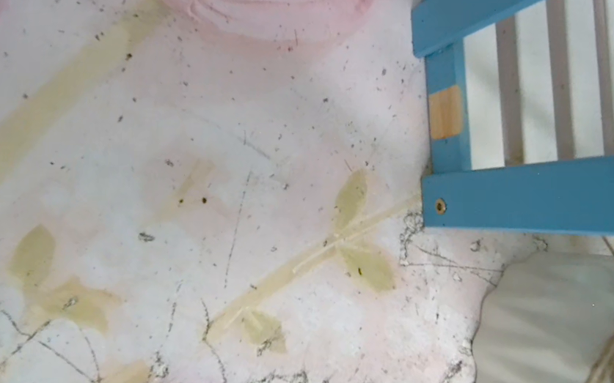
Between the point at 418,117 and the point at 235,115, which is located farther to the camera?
the point at 418,117

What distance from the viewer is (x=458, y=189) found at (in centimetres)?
19.1

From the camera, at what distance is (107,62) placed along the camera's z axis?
6.75 inches

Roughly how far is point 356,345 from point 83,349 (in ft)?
0.326

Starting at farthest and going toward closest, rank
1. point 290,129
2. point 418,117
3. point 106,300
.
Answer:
point 418,117, point 290,129, point 106,300

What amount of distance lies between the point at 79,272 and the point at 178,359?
4.3 cm

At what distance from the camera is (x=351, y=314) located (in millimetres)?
201

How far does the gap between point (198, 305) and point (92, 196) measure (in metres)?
0.050

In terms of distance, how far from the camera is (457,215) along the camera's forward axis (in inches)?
7.61

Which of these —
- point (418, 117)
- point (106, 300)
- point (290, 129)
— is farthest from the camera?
point (418, 117)

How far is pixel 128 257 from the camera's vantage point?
172 mm

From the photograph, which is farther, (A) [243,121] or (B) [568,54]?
(B) [568,54]

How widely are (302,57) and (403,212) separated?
0.244 feet

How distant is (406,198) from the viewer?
0.694 feet

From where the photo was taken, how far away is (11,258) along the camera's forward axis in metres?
0.160

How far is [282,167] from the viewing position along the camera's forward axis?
0.192m

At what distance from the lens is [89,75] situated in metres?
0.170

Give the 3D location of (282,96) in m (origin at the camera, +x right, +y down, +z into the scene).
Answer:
(-0.009, -0.035, 0.193)

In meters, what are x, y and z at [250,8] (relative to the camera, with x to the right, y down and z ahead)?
(-0.021, -0.067, 0.190)

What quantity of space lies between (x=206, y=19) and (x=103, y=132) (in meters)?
0.053

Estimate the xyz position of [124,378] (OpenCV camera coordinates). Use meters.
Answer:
(-0.060, 0.058, 0.170)

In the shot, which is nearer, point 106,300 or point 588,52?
point 106,300

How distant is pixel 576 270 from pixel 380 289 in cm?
8.0
